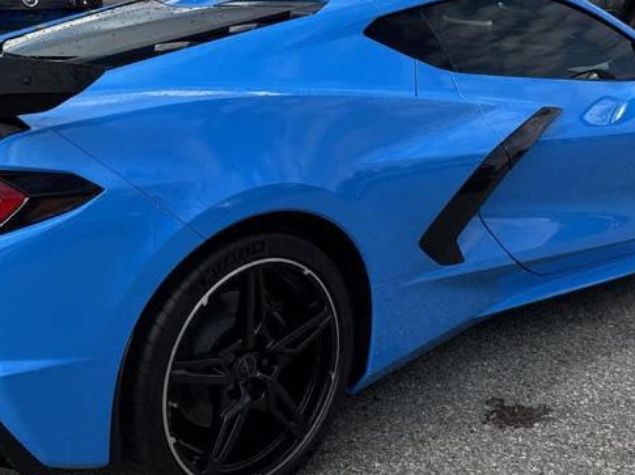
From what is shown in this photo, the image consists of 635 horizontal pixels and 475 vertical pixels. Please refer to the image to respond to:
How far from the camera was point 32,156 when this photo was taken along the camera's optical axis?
200 cm

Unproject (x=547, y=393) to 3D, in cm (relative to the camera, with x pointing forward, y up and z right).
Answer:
(326, -51, 76)

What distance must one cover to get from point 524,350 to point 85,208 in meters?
2.06

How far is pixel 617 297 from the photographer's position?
4103 millimetres

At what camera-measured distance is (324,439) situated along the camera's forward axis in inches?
112

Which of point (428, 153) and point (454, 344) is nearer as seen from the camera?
point (428, 153)

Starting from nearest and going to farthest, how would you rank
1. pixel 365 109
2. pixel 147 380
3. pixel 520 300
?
1. pixel 147 380
2. pixel 365 109
3. pixel 520 300

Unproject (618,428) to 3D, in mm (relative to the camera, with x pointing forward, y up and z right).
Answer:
(3043, -583, 919)

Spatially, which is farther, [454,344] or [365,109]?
[454,344]

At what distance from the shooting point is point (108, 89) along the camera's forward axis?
229 cm

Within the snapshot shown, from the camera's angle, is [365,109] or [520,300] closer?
[365,109]

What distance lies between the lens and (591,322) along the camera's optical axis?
3.85m

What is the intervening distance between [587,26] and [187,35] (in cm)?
174

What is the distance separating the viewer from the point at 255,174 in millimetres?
2325

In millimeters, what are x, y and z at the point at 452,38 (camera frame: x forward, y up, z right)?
(3116, 662, 444)

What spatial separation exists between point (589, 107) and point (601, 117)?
6 cm

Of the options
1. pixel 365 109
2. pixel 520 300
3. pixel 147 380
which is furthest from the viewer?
pixel 520 300

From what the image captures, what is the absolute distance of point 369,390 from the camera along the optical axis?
128 inches

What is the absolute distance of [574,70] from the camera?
3561mm

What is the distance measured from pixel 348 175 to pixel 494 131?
683mm

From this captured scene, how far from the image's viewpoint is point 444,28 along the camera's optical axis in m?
3.11

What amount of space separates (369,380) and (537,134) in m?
1.00

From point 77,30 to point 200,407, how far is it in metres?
1.54
